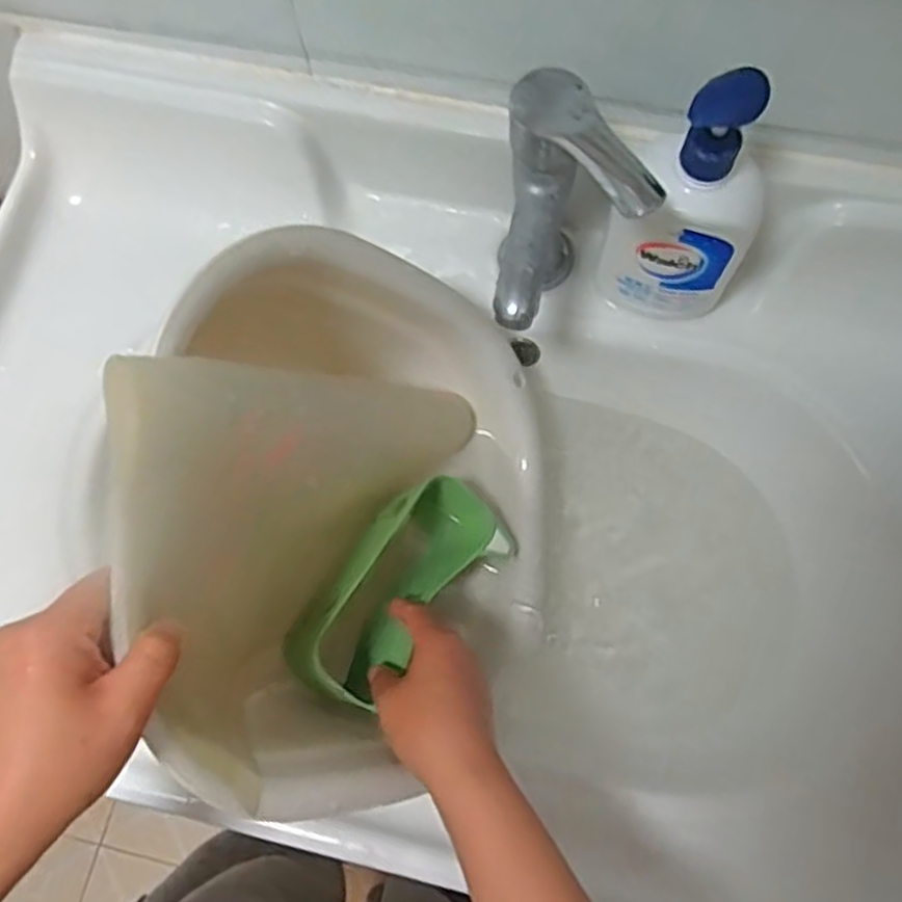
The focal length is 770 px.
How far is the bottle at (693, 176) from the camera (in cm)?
48.8
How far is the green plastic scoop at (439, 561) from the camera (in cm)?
50.5
